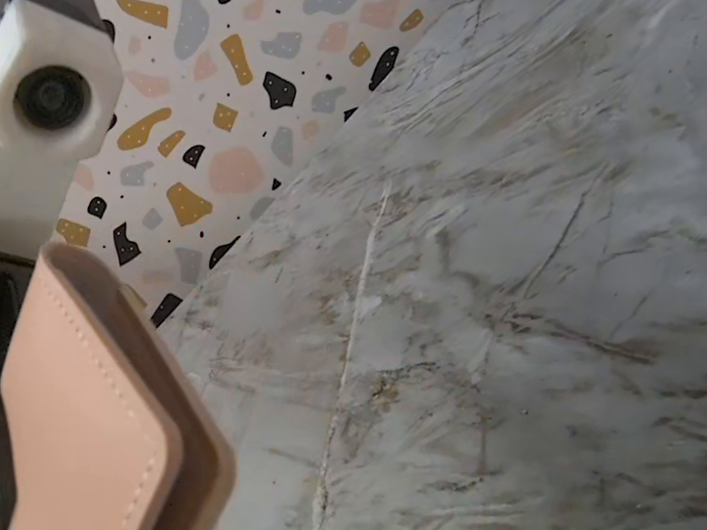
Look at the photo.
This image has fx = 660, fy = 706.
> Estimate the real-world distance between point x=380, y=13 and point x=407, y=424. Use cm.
Around 50.6 cm
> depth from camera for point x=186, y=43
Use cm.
Around 70.2 cm
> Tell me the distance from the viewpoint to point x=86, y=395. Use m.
Around 0.113 m
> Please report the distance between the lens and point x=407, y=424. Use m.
Around 0.394 m
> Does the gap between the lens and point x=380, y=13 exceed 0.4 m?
Yes
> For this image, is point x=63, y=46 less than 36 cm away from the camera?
Yes
